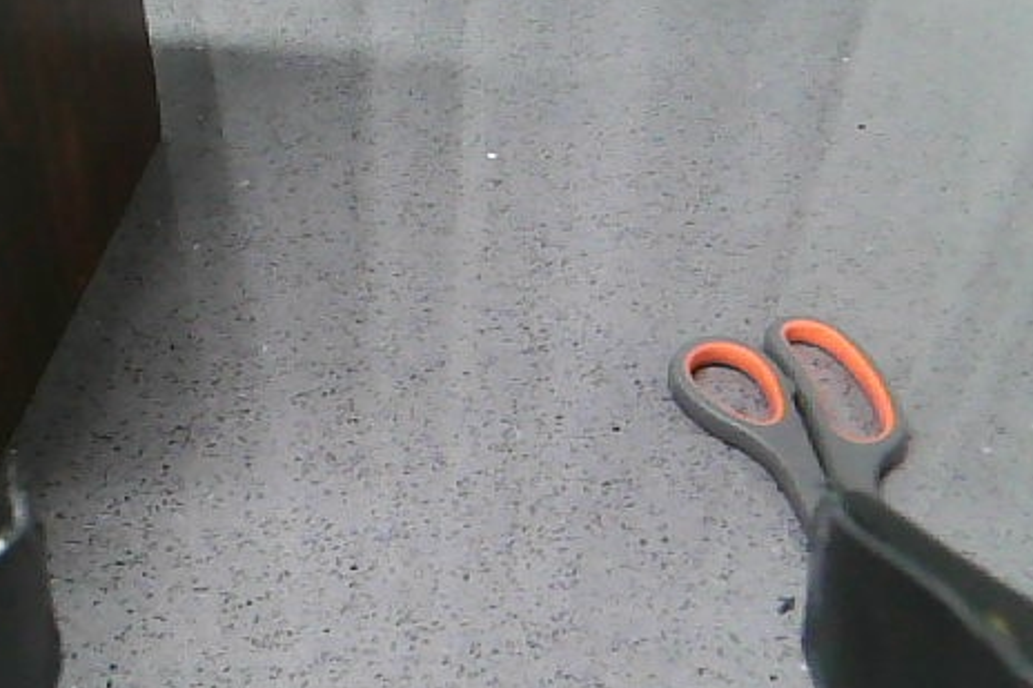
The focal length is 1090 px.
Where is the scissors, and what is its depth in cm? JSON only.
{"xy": [800, 441], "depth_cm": 37.1}
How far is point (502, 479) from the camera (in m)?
0.367
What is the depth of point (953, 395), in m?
0.404
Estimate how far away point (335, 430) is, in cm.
38.2
